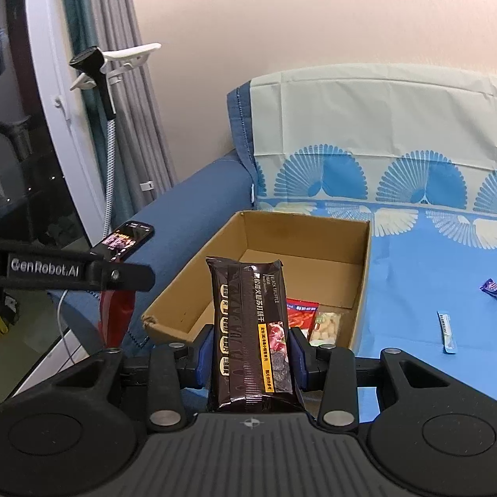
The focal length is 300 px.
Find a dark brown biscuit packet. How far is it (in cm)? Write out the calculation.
Position in the image: (250, 335)
Edges: (214, 335), (287, 333)
Size in pixels = sqrt((287 - 214)^2 + (335 - 333)^2) = 73 px
Real size ≈ 3.0 cm
Depth = focal length * real size / size in pixels = 300 * 3.0 / 73 = 12.3 cm
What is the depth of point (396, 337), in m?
0.444
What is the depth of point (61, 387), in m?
0.063
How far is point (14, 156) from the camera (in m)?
1.041
